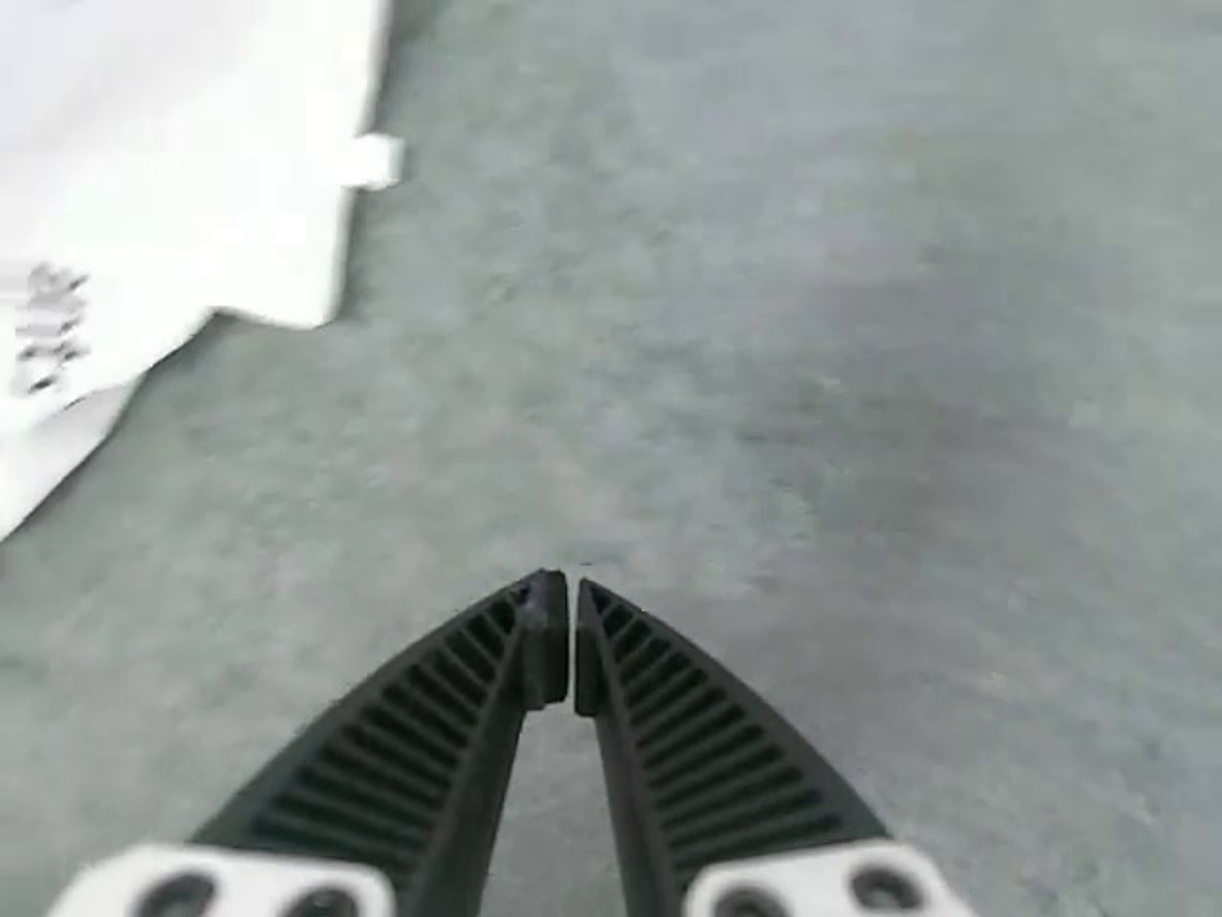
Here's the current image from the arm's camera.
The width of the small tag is 0.7 in.
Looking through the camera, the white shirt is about 10.3 in away.
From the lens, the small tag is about 10.8 in away.
